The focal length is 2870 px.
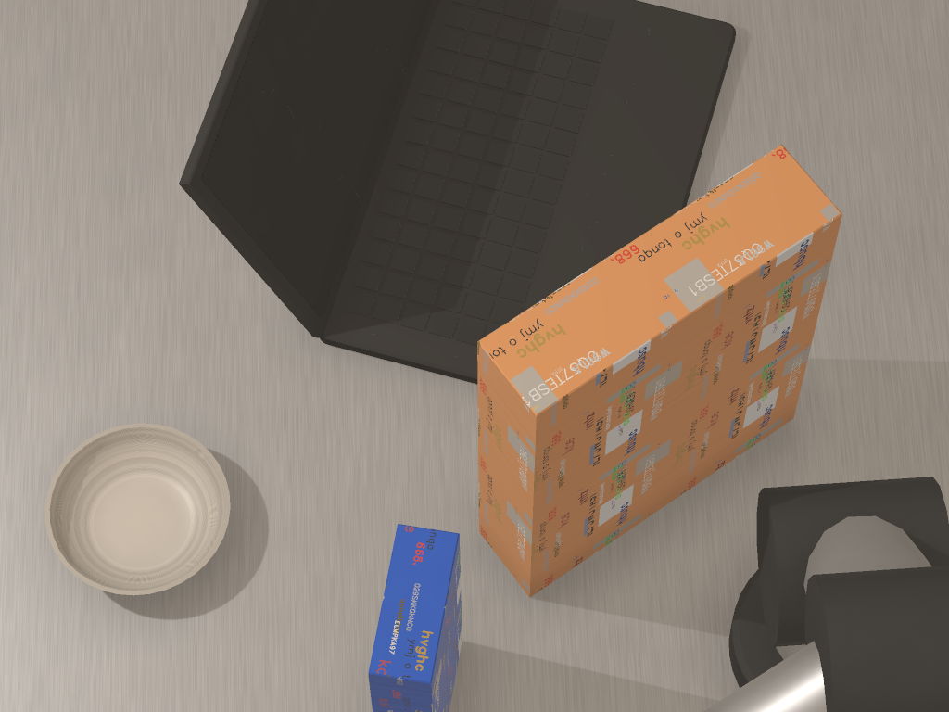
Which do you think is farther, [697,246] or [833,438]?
[833,438]

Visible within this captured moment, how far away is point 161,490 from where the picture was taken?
1839 millimetres

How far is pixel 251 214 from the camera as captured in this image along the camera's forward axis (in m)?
1.791

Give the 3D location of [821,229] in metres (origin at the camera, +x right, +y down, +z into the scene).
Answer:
(0.194, -0.071, 1.602)

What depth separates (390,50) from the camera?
1.929 metres

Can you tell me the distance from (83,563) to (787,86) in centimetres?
58.1

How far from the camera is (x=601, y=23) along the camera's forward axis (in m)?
1.975

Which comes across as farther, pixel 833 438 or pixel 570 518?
pixel 833 438

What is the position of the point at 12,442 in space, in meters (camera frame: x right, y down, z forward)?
(-0.299, 0.056, 1.858)

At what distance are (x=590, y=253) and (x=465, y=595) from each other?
0.822ft

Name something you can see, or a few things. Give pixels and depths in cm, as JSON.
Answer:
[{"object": "bowl", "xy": [137, 509], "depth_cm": 183.4}]

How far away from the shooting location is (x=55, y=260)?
6.280 ft

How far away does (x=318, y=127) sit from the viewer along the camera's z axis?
6.082 feet

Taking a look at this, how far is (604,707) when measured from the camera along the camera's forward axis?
1.781 metres

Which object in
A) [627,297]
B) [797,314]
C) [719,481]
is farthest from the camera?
[719,481]

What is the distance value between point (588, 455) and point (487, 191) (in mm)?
314

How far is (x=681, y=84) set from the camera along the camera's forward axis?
6.414 ft

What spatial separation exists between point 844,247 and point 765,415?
6.29 inches
